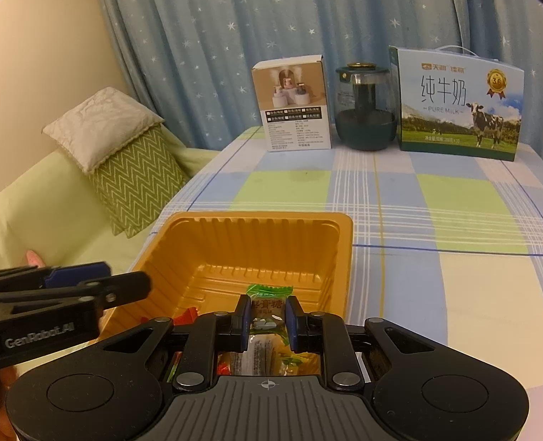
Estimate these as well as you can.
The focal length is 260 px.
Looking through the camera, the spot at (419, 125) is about 17 inches away.
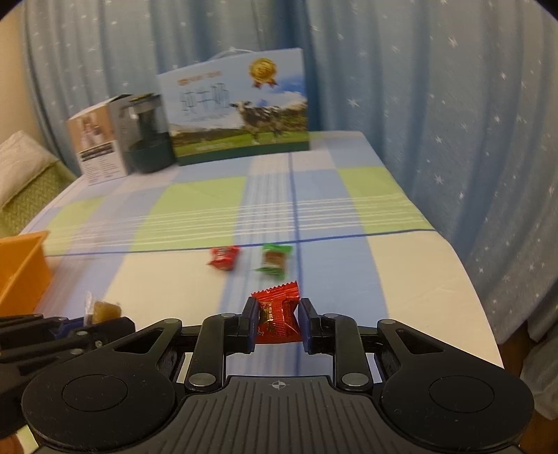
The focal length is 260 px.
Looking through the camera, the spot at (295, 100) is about 17 inches away.
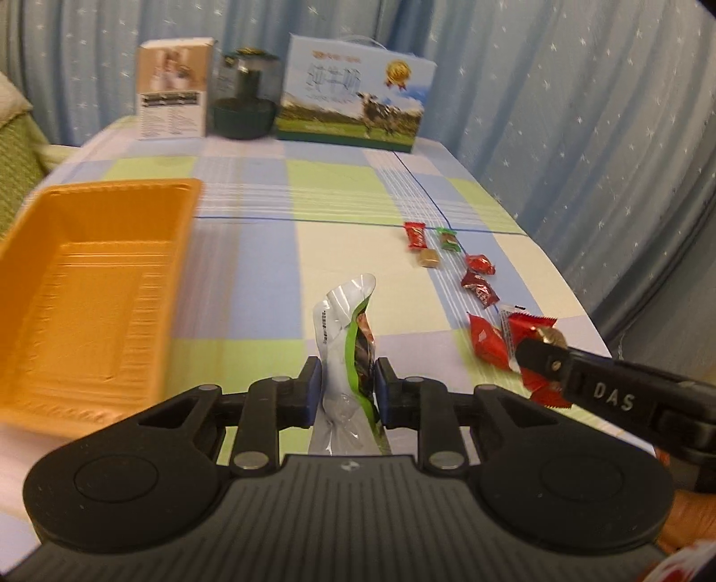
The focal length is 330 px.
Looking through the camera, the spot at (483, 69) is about 26 inches away.
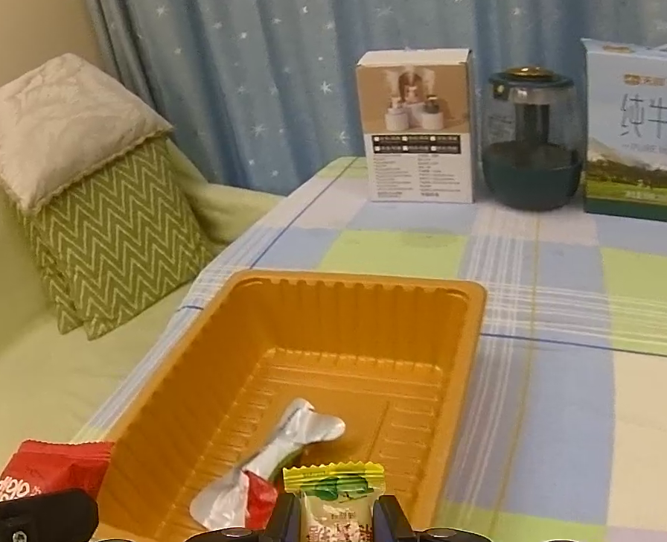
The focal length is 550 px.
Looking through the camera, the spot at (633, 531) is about 11 inches away.
